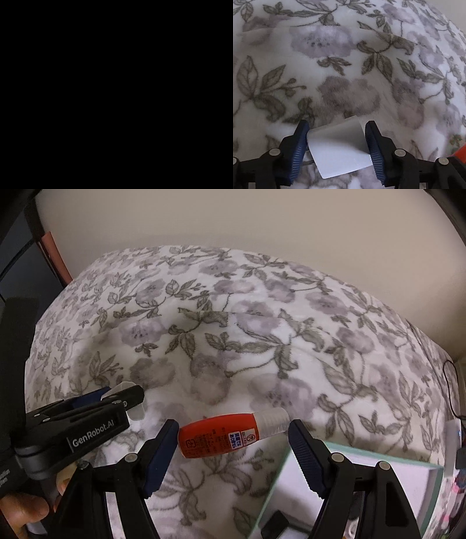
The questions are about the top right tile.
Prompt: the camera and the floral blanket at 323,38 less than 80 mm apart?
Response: no

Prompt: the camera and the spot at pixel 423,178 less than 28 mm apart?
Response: no

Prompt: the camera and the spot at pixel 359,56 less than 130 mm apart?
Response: no

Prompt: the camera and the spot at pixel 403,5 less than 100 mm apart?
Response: no

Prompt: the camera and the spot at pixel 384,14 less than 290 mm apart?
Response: yes

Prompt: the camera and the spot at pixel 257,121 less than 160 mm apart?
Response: yes

